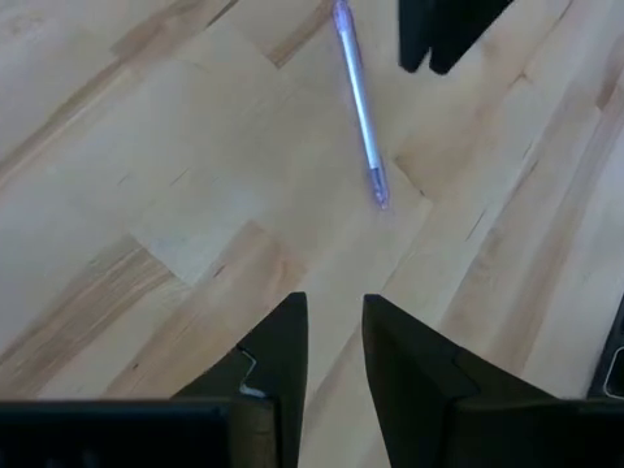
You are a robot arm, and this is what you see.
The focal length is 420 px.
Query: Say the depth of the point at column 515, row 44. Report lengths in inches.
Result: 14 inches
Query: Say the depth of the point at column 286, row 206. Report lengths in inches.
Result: 9 inches
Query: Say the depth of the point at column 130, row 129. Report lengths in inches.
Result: 8 inches
